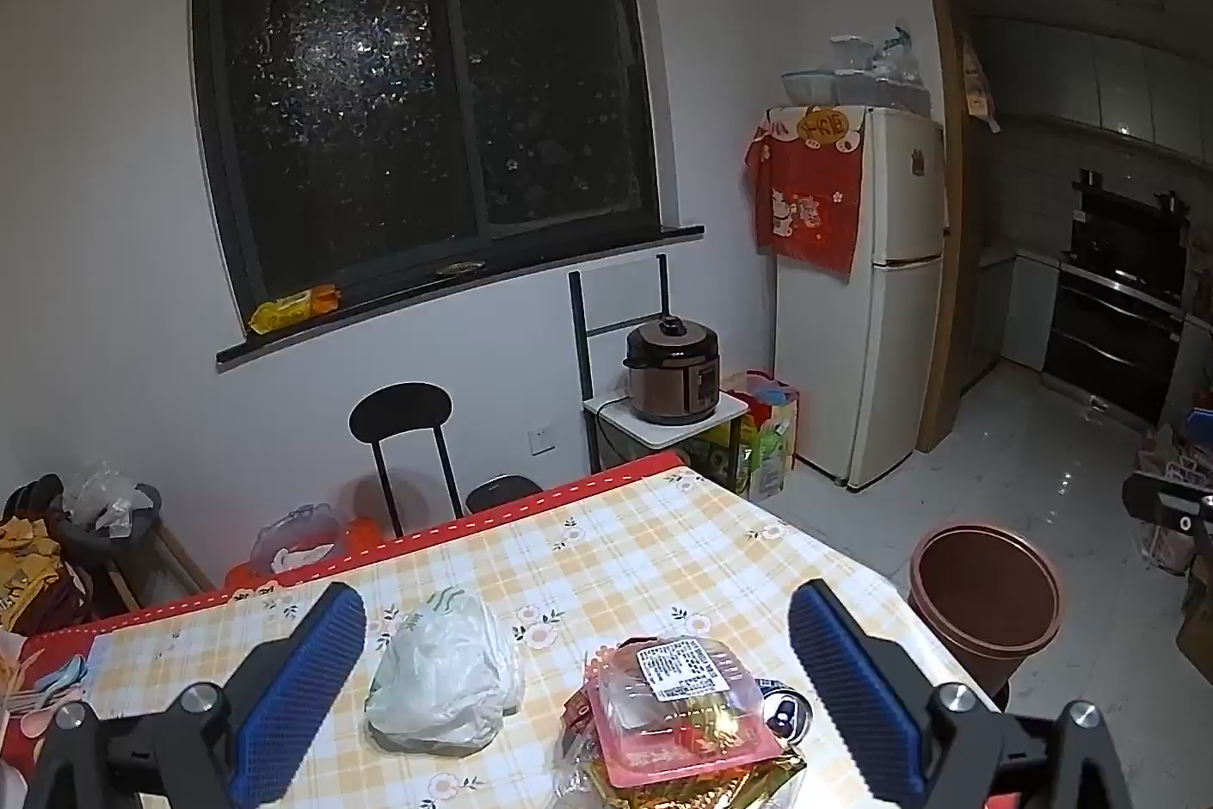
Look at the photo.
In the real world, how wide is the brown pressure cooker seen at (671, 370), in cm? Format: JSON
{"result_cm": 26.4}
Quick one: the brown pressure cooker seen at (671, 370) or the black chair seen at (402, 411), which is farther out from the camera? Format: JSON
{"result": "brown pressure cooker"}
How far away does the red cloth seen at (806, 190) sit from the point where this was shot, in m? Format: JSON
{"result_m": 1.532}
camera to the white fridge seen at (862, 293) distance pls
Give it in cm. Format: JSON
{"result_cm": 150.2}
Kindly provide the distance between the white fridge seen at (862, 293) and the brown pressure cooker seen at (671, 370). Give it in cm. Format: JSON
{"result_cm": 72.5}
